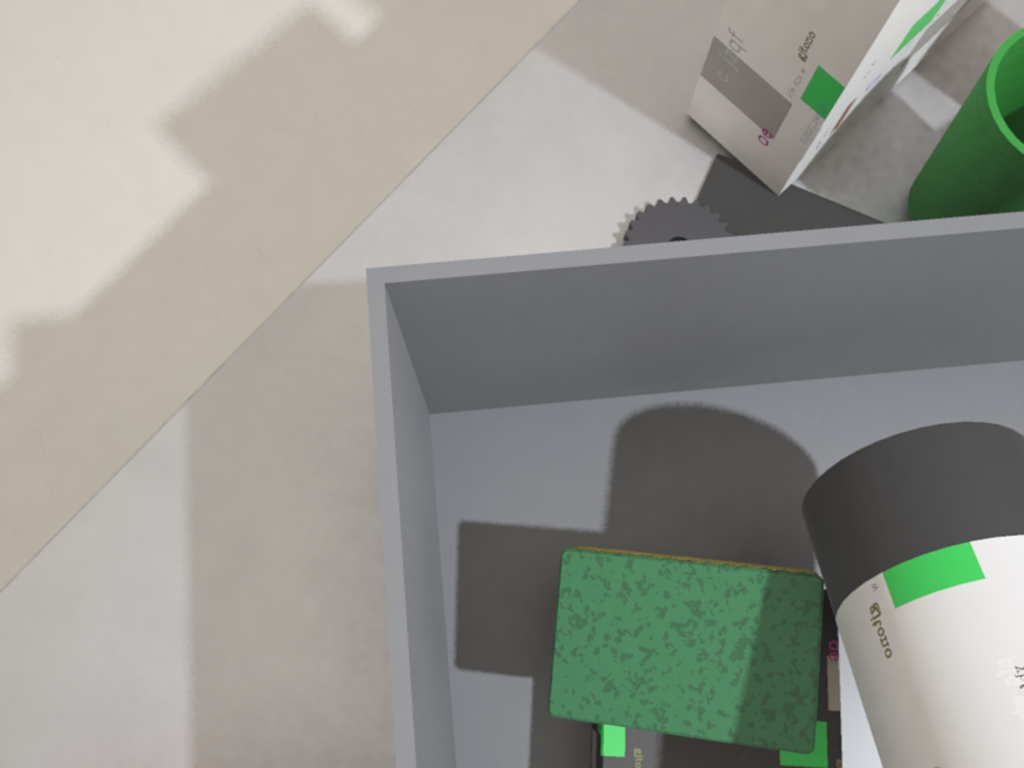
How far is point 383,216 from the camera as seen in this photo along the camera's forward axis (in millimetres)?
459

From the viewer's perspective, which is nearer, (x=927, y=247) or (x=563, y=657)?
(x=927, y=247)

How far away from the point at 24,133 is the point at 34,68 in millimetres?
93

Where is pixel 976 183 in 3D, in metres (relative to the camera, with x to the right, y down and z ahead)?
(0.187, -0.081, 0.394)

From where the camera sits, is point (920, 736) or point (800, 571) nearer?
point (920, 736)

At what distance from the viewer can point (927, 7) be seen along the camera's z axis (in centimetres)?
37.0

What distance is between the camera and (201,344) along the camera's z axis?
118.4 cm

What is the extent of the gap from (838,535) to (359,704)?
210 millimetres

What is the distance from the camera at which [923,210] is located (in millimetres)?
443

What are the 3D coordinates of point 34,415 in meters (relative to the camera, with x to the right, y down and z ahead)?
(-0.566, 0.037, 1.161)

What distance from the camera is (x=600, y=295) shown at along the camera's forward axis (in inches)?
11.75

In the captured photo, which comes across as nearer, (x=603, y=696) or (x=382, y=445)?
(x=382, y=445)

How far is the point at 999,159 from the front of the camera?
372mm

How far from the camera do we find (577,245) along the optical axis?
1.497ft

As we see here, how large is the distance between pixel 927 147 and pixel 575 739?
1.047 feet

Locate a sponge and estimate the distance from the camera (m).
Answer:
(688, 647), 0.333 m

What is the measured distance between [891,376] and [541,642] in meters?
0.195

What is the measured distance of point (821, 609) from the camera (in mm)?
325
